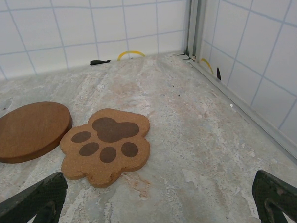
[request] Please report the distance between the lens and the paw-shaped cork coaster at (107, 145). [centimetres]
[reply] Its depth is about 24.2 cm.
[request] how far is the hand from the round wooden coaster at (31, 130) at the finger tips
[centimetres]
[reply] I'd put it at 23.5 cm.
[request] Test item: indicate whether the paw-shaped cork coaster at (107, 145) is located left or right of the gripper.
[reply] Left, that's it.
